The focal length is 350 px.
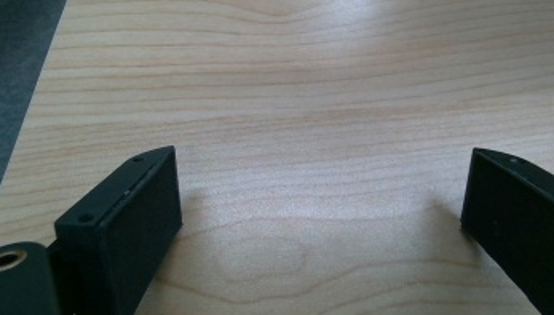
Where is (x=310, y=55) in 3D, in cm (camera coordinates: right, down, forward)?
(1.3, -3.8, 12.9)

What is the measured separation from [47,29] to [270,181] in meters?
1.257

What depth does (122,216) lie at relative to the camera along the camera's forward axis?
0.212 ft

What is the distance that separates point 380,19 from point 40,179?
0.437ft

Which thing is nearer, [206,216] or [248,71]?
[206,216]

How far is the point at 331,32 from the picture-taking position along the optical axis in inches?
5.26

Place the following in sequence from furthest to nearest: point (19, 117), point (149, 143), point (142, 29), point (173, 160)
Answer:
point (19, 117)
point (142, 29)
point (149, 143)
point (173, 160)

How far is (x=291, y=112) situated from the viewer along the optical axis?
11.8cm

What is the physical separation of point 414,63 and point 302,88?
4.4 centimetres

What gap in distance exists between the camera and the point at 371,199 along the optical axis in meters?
0.104

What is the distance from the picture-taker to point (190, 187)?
0.107 metres

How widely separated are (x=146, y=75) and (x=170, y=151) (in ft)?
0.178

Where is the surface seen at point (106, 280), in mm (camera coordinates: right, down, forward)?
(-30, 21, 62)

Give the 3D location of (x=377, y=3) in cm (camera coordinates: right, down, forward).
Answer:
(4.2, -6.4, 14.0)

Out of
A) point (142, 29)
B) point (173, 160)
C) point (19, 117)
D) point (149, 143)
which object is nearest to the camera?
point (173, 160)

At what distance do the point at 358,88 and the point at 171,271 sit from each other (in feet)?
0.275

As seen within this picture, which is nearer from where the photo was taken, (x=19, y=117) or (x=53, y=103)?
(x=53, y=103)

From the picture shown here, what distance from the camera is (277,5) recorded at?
0.141 metres

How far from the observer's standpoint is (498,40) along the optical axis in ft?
0.429

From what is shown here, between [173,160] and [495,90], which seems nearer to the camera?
[173,160]

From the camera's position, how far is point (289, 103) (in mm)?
120

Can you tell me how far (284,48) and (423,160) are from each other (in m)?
0.065

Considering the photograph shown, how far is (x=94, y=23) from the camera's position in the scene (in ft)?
0.455
